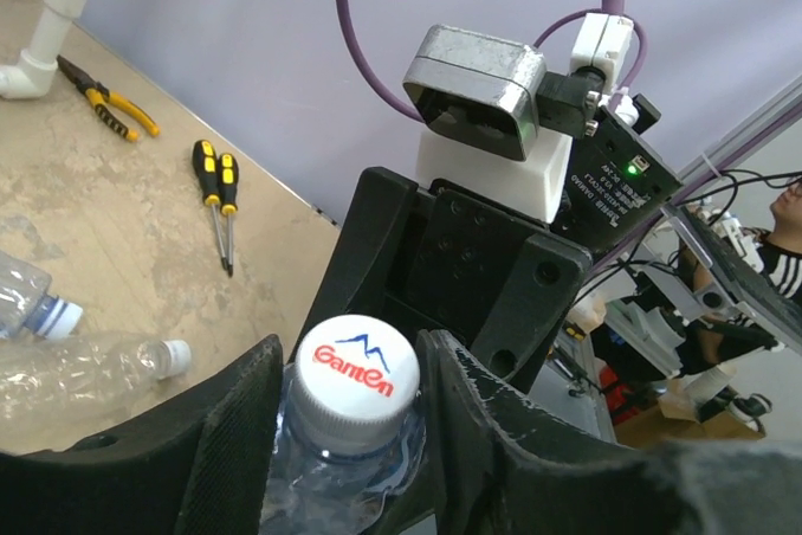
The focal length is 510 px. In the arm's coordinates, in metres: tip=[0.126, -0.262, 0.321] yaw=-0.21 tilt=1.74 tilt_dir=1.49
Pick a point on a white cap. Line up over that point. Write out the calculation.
White cap: pixel (355, 381)
Going straight down, the gripper lands: below the picture
Gap right in the picture ≈ -0.006 m
Gap up in the picture ≈ -0.025 m (measured parallel to the ground, though from here the point appears above the landing spot)
Picture right, in the arm's axes = (cos(yaw), sin(yaw)) = (cos(-0.21), sin(-0.21)) = (0.978, -0.208)
Picture up, in the arm's axes = (-sin(yaw), cos(yaw)) = (0.208, 0.978)
Move = gap right × picture right + gap up × picture up = -0.006 × (0.978, -0.208) + (-0.025) × (0.208, 0.978) = (-0.011, -0.023) m
Target = tip + move = (0.126, -0.262) + (-0.011, -0.023) = (0.115, -0.285) m
Distance to move = √((-0.011)² + (-0.023)²) = 0.025 m
Lined up before moving (within 0.02 m)? 0.025 ≥ 0.02, so no
